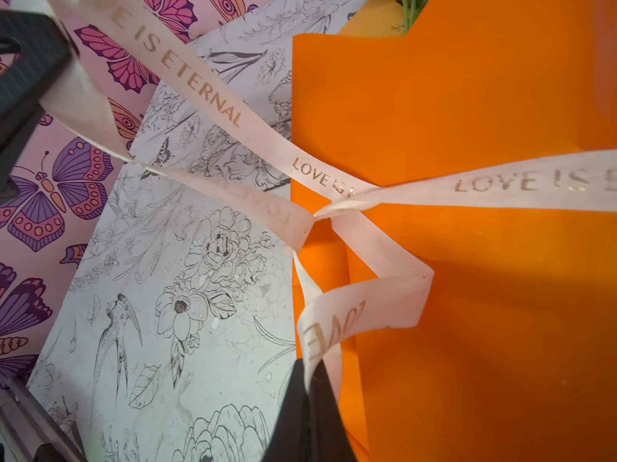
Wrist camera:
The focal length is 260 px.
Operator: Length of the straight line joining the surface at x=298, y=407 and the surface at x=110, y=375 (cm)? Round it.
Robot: roughly 40 centimetres
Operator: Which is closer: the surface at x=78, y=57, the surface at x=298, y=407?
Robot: the surface at x=298, y=407
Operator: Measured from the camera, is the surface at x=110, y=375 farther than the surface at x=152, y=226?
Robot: no
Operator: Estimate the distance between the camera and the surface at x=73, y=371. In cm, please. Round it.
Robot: roughly 39 centimetres
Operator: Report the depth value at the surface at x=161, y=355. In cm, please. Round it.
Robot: roughly 31 centimetres
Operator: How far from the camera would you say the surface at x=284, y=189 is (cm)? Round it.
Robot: roughly 30 centimetres
